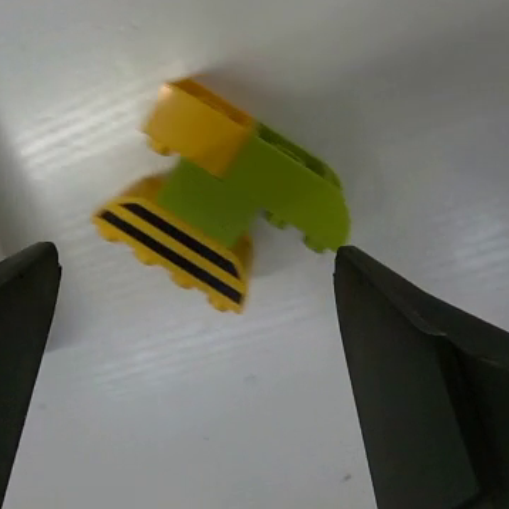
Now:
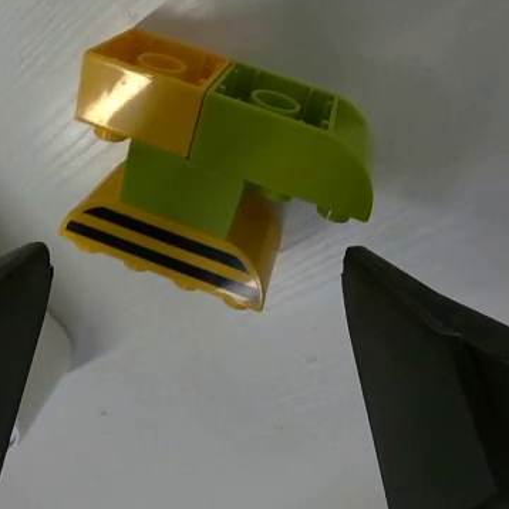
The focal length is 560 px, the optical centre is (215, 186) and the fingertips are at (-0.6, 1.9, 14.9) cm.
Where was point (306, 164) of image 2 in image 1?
[307, 202]
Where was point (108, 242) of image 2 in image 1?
[132, 234]
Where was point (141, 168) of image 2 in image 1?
[179, 179]
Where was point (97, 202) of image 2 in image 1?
[134, 199]
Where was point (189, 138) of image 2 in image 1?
[226, 164]
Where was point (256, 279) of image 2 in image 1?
[244, 286]
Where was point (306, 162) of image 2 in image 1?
[307, 201]
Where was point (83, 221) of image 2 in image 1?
[117, 212]
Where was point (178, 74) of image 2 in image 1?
[228, 116]
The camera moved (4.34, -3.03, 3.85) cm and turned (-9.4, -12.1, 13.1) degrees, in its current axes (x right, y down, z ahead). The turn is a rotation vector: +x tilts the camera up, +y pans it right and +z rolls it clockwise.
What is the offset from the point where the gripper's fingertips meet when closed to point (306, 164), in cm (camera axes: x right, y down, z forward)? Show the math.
Same point in image 1: (307, 202)
Lens distortion: small
With the camera's turn undone = (307, 202) rotated by (9.4, 12.1, -13.1) degrees = (426, 71)
Parallax in x = 426 - 306 = 120 px
Pixels from centre = 426 - 215 = 211 px
Depth = (focal length * move right - pixels from centre * move ahead) / parallax = (560 * 4.34 - 211 * 3.85) / 120 = (2430.4 - 812.35) / 120 = 1618.05 / 120 = 13.5 cm
Right of the camera = (x - centre x) * depth / focal length = (306 - 215) * 13.5 / 560 = 2.2 cm
Down from the camera = (y - centre y) * depth / focal length = (164 - 186) * 13.5 / 560 = -0.5 cm
From the fingertips = (right, down, depth) - fingertips = (2.2, -0.5, 13.5) - (-0.6, 1.9, 14.9) = (2.8, -2.4, -1.4) cm
Between the fingers? no
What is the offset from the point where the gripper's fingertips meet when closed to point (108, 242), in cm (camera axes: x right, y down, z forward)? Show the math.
Same point in image 1: (132, 234)
Lens distortion: small
With the camera's turn undone = (132, 234) rotated by (9.4, 12.1, -13.1) degrees = (253, 146)
Parallax in x = 253 - 108 = 145 px
Pixels from centre = 253 - 215 = 38 px
Depth = (focal length * move right - pixels from centre * move ahead) / parallax = (560 * 4.34 - 38 * 3.85) / 145 = (2430.4 - 146.3) / 145 = 2284.1 / 145 = 15.8 cm
Right of the camera = (x - centre x) * depth / focal length = (108 - 215) * 15.8 / 560 = -3.0 cm
Down from the camera = (y - centre y) * depth / focal length = (242 - 186) * 15.8 / 560 = 1.6 cm
From the fingertips = (right, down, depth) - fingertips = (-3.0, 1.6, 15.8) - (-0.6, 1.9, 14.9) = (-2.4, -0.3, 0.9) cm
Between the fingers? maybe
